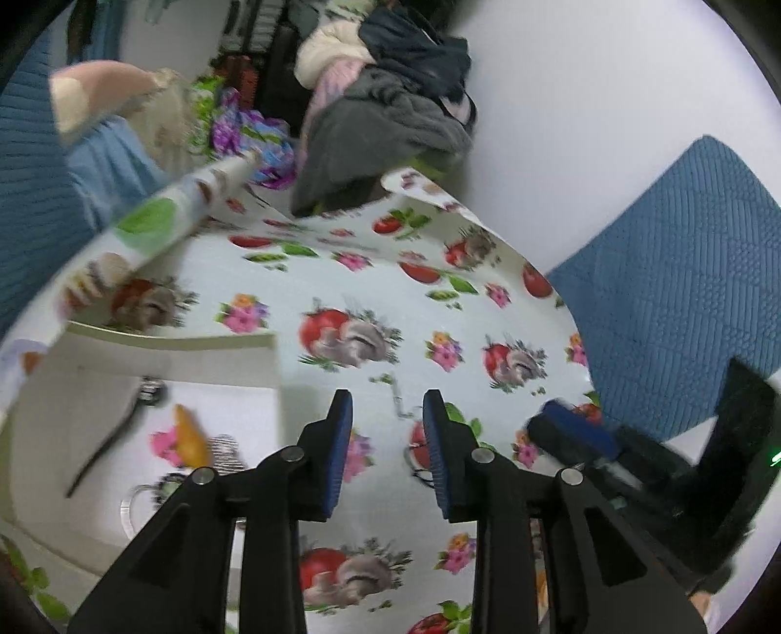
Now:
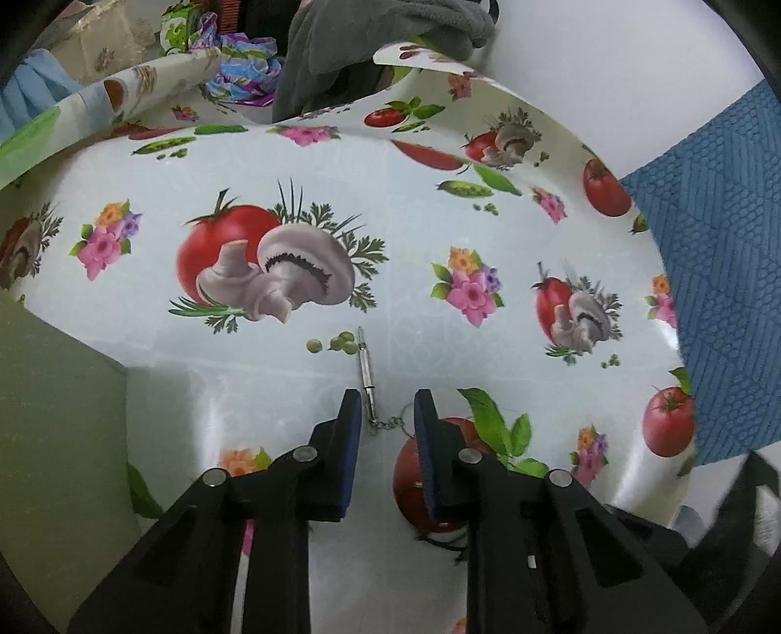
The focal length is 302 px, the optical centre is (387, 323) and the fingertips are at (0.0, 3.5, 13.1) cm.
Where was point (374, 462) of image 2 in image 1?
[400, 433]
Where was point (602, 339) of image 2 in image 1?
[531, 378]
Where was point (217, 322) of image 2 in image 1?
[326, 367]
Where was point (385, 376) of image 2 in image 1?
[404, 394]
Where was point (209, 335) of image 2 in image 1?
[322, 373]
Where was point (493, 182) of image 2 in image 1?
[460, 287]
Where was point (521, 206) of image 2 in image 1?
[477, 301]
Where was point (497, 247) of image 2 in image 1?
[460, 330]
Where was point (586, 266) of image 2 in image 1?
[521, 333]
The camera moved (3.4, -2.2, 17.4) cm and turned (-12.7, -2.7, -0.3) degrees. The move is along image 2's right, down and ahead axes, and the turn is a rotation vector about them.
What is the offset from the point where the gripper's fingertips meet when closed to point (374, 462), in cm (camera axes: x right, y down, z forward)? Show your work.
Same point in image 1: (400, 433)
Lens distortion: small
With the camera's turn undone = (400, 433) rotated by (12.7, 2.7, 0.3) degrees = (413, 362)
Disparity in y = 362 − 462 = -100 px
Pixels from centre = 362 − 323 = 39 px
Depth = (focal length × move down − pixels from centre × move ahead) / disparity = (302 × (-2.2) − 39 × 17.4) / (-100) = (-664.4 − 678.6) / (-100) = -1343 / (-100) = 13.4 cm
Right of the camera ≈ -0.7 cm
Down from the camera ≈ 6.7 cm
Offset = (right, down, depth) − fingertips = (-0.7, 6.7, 13.4) − (0.0, 3.5, 13.1) = (-0.7, 3.2, 0.3) cm
Between the fingers? no
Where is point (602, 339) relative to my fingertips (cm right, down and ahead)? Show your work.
Same point in image 1: (531, 378)
Lens distortion: too large to triangulate
Estimated depth ≈ 22.2 cm
Right of the camera ≈ 19.3 cm
Down from the camera ≈ 1.4 cm
Offset = (right, down, depth) − fingertips = (19.3, 1.4, 22.2) − (0.0, 3.5, 13.1) = (19.3, -2.1, 9.1) cm
Between the fingers? no
